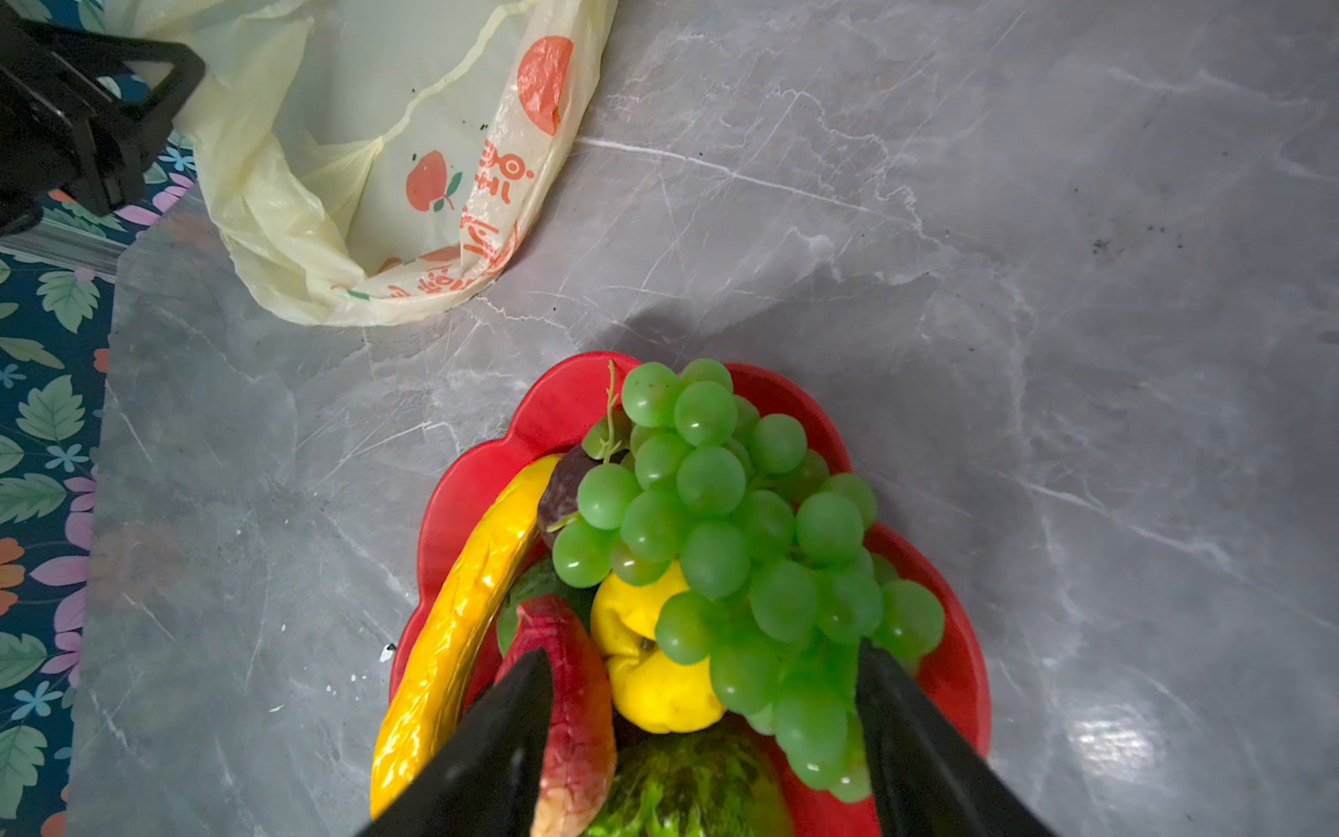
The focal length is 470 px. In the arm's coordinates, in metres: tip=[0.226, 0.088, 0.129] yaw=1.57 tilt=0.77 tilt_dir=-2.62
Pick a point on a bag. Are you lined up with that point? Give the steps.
Bag: pixel (434, 187)
Spot straight below the gripper: (741, 640)
Offset right in the picture ≈ -0.269 m
Offset up in the picture ≈ 0.250 m
Picture right, in the arm's axes = (cos(yaw), sin(yaw)) = (cos(1.57), sin(1.57)) = (0.001, 1.000)
Picture up, in the arm's axes = (-sin(yaw), cos(yaw)) = (-1.000, 0.001)
Move = offset right × picture right + offset up × picture up = -0.269 × (0.001, 1.000) + 0.250 × (-1.000, 0.001) = (-0.250, -0.269) m
Target = tip + move = (0.226, 0.088) + (-0.250, -0.269) = (-0.024, -0.181) m
Length of the move = √((-0.250)² + (-0.269)²) = 0.367 m
Lined up (within 0.02 m)? 0.367 ≥ 0.02, so no
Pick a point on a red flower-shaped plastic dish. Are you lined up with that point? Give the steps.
Red flower-shaped plastic dish: pixel (560, 408)
Spot straight below the gripper: (741, 640)
Offset right in the picture ≈ -0.108 m
Offset up in the picture ≈ 0.074 m
Picture right, in the arm's axes = (cos(yaw), sin(yaw)) = (cos(1.57), sin(1.57)) = (0.001, 1.000)
Picture up, in the arm's axes = (-sin(yaw), cos(yaw)) = (-1.000, 0.001)
Move = offset right × picture right + offset up × picture up = -0.108 × (0.001, 1.000) + 0.074 × (-1.000, 0.001) = (-0.074, -0.108) m
Target = tip + move = (0.226, 0.088) + (-0.074, -0.108) = (0.152, -0.020) m
Length of the move = √((-0.074)² + (-0.108)²) = 0.131 m
Lined up (within 0.02 m)? 0.131 ≥ 0.02, so no
